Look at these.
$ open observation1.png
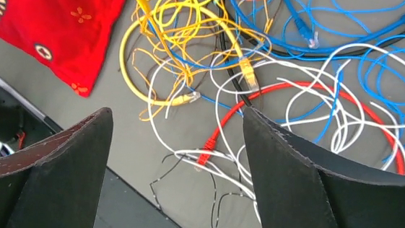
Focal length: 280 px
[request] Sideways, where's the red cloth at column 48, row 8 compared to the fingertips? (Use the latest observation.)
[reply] Left: 20.5 cm
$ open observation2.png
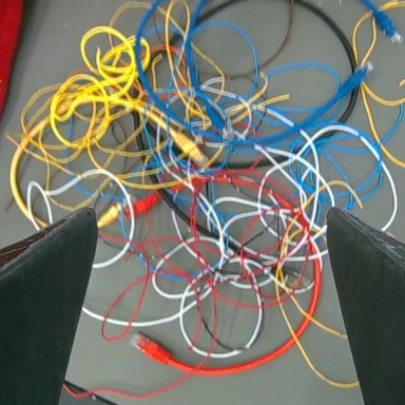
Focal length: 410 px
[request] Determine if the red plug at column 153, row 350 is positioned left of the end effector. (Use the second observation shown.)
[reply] Yes
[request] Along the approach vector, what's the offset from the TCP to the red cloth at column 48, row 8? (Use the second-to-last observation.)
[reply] 27.5 cm
